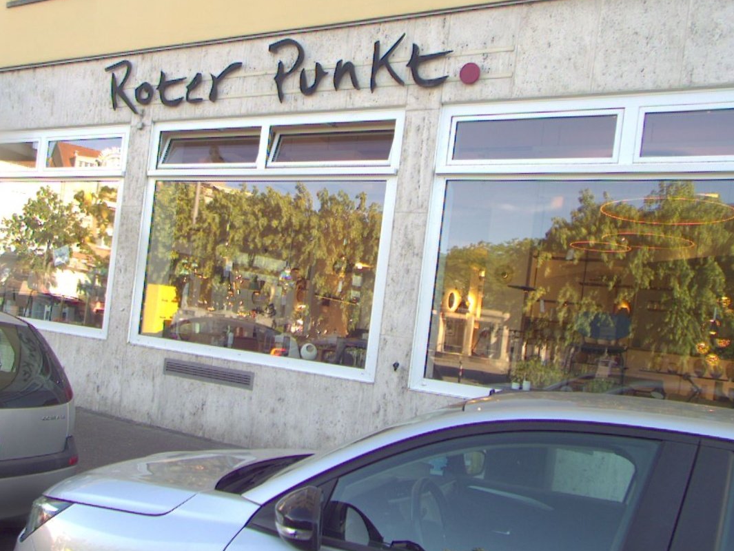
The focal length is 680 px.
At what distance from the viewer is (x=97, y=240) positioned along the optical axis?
15.4 m

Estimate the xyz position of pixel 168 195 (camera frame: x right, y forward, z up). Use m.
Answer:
(-2.49, 8.39, 0.97)

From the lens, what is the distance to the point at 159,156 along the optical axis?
8.12 meters

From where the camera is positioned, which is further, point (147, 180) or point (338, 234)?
point (338, 234)

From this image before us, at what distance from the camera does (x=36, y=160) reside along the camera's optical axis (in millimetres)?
8907

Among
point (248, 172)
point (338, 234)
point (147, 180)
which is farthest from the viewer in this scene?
point (338, 234)

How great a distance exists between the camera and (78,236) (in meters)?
14.7

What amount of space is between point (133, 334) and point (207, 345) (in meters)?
0.96

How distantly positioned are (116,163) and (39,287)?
2.35 metres

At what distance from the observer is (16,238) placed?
34.4 ft

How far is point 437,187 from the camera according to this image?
6.59 meters

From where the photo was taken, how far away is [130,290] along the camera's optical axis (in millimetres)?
8012

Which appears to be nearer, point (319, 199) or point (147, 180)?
point (147, 180)

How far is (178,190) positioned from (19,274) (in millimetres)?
3117

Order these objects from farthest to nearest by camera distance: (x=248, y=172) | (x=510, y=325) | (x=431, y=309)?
(x=510, y=325)
(x=248, y=172)
(x=431, y=309)

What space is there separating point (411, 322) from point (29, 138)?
6129 mm

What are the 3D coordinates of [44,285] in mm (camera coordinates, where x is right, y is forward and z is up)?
(-4447, 8958, -127)

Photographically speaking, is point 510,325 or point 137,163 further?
point 510,325

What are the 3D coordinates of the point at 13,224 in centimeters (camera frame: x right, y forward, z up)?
(-563, 1037, 80)

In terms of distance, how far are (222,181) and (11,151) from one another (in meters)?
4.99

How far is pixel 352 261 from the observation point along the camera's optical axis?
43.3 ft

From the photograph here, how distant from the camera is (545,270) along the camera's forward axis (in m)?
19.9

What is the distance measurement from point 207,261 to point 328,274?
8.29 m
